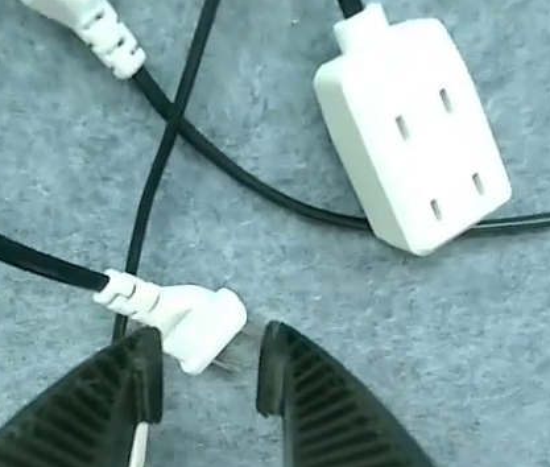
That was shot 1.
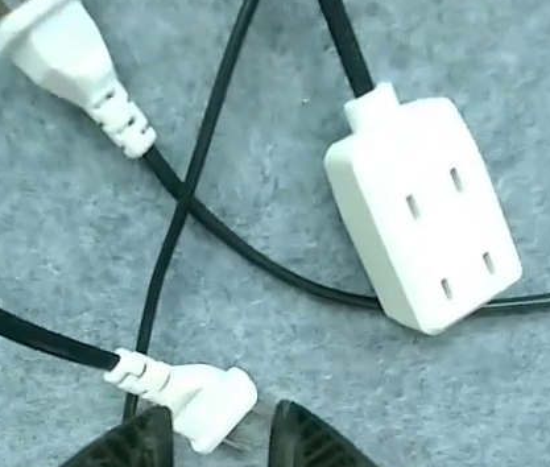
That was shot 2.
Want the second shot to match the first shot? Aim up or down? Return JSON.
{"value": "down"}
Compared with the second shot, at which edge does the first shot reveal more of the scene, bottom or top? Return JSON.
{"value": "bottom"}
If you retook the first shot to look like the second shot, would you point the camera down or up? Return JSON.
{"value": "up"}
